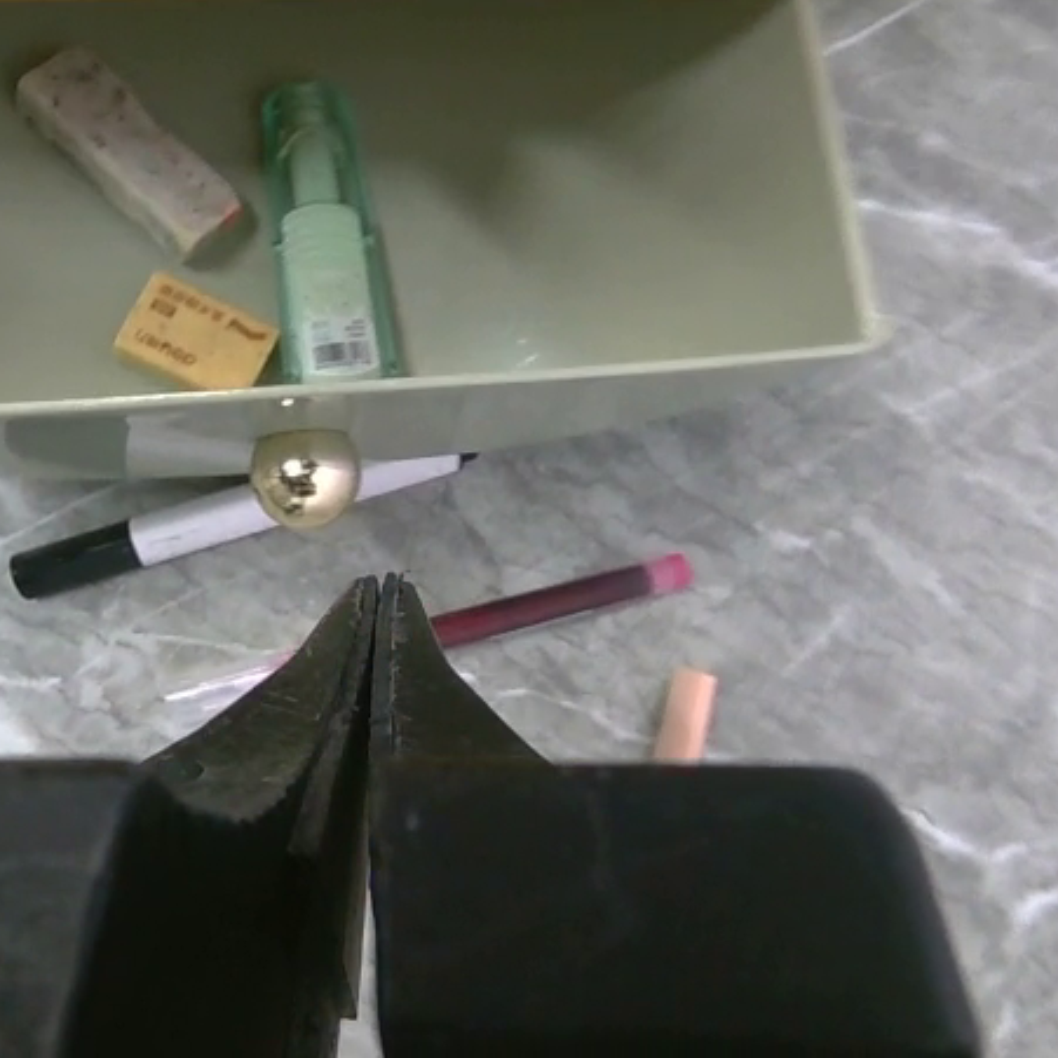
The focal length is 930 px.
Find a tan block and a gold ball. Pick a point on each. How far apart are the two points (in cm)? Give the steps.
Tan block: pixel (184, 331), depth ≈ 21.2 cm
Gold ball: pixel (303, 472), depth ≈ 18.2 cm
Offset across the image ≈ 4.5 cm
Depth offset = 21.2 - 18.2 = 3.0 cm
Total distance = √(offset across the image² + depth offset²) = √(4.5² + 3.0²) = 5.4 cm
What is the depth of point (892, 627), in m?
0.264
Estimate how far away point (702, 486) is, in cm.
26.3
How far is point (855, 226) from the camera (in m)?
0.174
